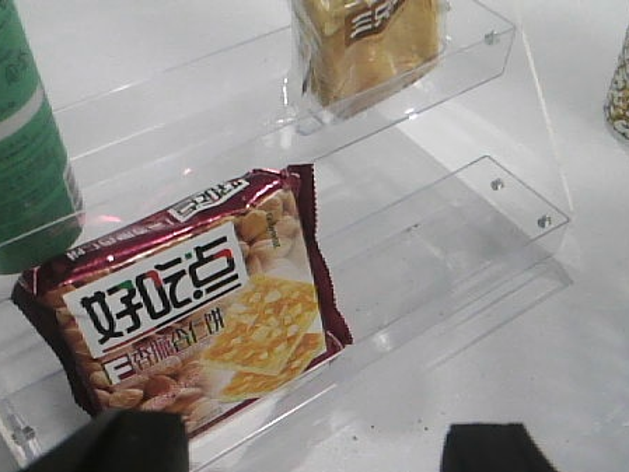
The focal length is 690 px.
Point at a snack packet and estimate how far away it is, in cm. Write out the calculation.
Location: (192, 311)
Edges: (66, 371), (321, 257)
Span in pixels = √((321 − 66)² + (371 − 257)²) = 279 px
True span ≈ 13.5 cm
Depth = focal length × true span / span in pixels = 690 × 13.5 / 279 = 33.4 cm
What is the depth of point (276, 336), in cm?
35.8
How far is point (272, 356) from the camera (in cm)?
36.2
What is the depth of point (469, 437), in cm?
10.7
